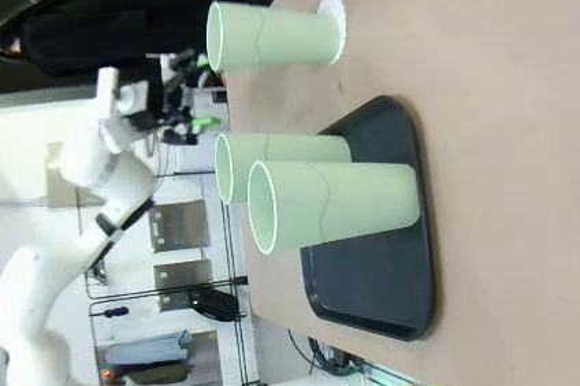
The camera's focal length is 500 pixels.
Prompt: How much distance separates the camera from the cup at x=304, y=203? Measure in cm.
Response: I'd say 42.8 cm.

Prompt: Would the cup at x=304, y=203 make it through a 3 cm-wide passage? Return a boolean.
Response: False

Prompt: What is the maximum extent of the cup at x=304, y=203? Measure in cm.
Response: Best guess, 17.1 cm.

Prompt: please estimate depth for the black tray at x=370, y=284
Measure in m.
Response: I'd estimate 0.606 m.

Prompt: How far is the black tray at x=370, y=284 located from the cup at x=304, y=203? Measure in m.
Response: Estimated: 0.217 m.

